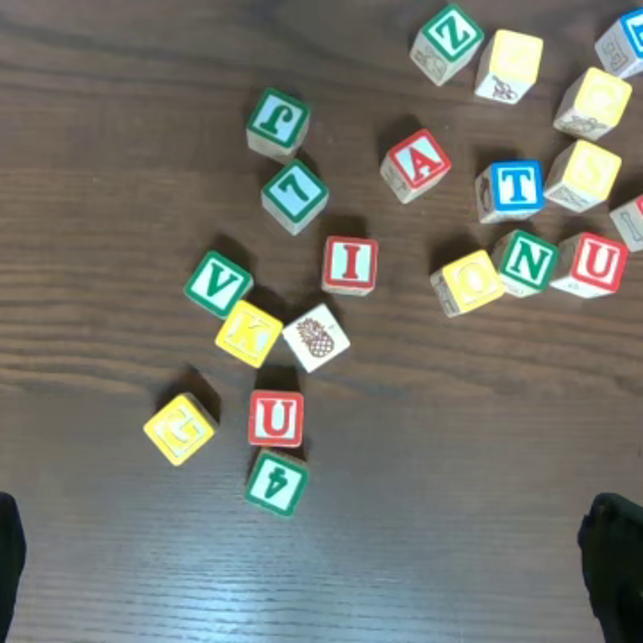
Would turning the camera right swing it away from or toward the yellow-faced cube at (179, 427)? away from
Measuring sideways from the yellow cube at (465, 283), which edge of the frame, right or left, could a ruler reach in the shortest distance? right
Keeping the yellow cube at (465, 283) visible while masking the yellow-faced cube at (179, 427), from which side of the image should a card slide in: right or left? left
